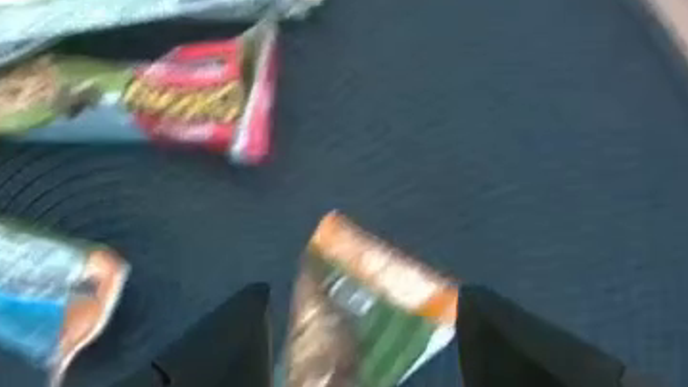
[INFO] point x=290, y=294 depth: 178mm
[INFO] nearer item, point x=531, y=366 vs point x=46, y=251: point x=531, y=366
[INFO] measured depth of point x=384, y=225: 182mm
